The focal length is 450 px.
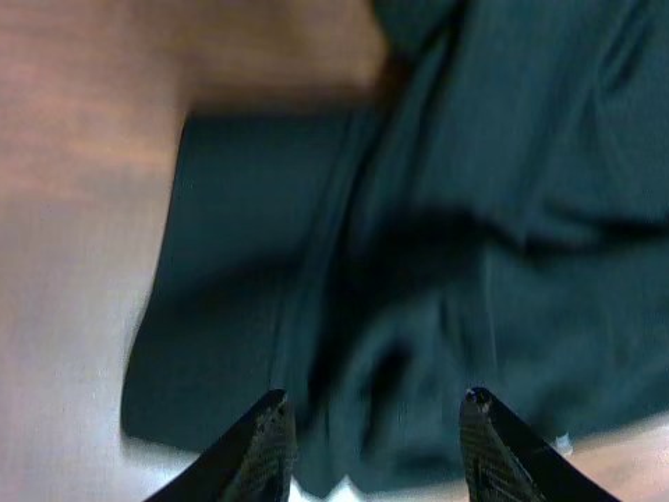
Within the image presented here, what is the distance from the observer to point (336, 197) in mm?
209

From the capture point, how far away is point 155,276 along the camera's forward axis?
0.20 m

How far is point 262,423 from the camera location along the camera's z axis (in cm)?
7.8

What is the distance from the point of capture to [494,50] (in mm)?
209

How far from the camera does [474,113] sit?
0.702 ft

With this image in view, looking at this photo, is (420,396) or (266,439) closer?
(266,439)

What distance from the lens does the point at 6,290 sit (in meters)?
0.19

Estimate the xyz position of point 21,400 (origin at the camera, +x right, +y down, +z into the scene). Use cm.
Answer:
(-12.6, 6.1, 19.5)

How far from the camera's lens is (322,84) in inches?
7.93

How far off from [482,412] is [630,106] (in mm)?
229

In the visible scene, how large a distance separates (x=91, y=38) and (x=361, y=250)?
0.14 metres

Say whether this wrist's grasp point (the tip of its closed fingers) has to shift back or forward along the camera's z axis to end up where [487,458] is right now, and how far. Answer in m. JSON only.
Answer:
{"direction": "back", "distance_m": 0.020}

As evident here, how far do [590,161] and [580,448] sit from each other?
0.564ft

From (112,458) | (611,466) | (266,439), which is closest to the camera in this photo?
(266,439)

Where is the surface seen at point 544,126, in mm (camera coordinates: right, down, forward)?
(107, -63, 220)

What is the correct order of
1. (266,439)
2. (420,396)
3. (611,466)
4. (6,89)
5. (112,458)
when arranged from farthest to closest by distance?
1. (611,466)
2. (420,396)
3. (112,458)
4. (6,89)
5. (266,439)

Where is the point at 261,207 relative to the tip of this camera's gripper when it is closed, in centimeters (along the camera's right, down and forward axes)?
(-4.0, -5.3, 10.8)

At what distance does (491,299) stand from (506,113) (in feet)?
0.31

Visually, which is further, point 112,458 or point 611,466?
point 611,466

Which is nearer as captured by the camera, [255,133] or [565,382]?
[255,133]

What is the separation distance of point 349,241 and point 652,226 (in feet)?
0.59

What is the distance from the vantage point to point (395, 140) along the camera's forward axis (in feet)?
0.69

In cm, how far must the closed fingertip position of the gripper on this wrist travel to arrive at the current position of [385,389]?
13.5

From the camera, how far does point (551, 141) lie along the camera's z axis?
8.80 inches

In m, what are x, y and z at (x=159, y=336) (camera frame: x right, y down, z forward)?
(-0.075, 0.037, 0.202)

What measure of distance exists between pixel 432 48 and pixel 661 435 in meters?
0.28

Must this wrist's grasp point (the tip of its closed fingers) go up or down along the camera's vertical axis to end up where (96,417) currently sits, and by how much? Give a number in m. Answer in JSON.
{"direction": "down", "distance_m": 0.037}
